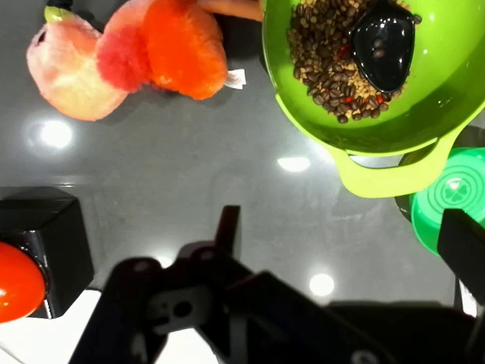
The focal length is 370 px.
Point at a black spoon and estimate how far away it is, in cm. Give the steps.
Location: (382, 34)
Opposite edges: (351, 45), (414, 46)
Size in the image = sqrt((414 - 351)**2 + (46 - 45)**2) = 63 px
Physical size ~ 5.4 cm
Depth = focal length * physical size / size in the image = 370 * 5.4 / 63 = 31.7 cm
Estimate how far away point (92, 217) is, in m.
0.429
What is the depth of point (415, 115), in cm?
33.6
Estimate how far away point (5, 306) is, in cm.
34.4
